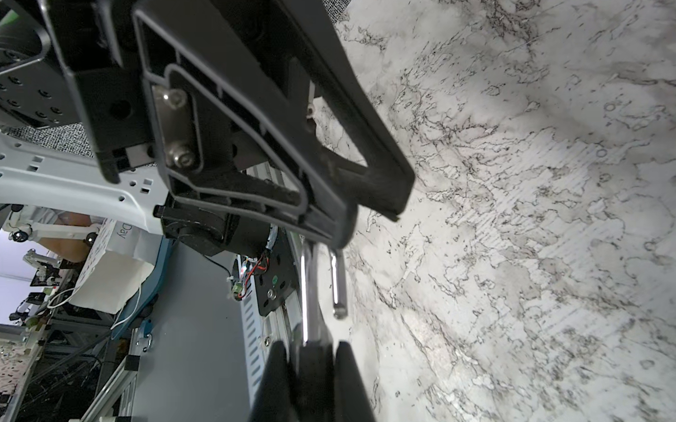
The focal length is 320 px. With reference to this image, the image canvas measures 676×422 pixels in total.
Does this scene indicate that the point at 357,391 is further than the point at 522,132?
No

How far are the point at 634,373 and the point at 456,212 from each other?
0.128 metres

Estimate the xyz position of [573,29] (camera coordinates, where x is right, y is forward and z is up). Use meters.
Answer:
(0.180, 0.241, 0.131)

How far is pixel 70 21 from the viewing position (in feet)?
0.260

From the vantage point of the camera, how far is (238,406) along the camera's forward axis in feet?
1.262

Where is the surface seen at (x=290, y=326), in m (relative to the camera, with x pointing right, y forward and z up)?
(-0.055, 0.365, -0.121)

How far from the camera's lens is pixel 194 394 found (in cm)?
46.4

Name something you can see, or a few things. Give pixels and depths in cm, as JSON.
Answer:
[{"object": "white box", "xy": [110, 253], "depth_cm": 68.0}]

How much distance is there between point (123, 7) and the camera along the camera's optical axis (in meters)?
0.078

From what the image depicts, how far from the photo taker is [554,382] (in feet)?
0.634

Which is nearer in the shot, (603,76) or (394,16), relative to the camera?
(603,76)

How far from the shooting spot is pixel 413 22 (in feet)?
1.247

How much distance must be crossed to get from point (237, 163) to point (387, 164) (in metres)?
0.061

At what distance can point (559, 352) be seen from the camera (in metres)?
0.195

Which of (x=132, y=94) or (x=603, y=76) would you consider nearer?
(x=132, y=94)

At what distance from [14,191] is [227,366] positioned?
0.304 metres

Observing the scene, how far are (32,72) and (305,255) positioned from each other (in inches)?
7.47

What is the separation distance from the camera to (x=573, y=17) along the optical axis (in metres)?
0.244
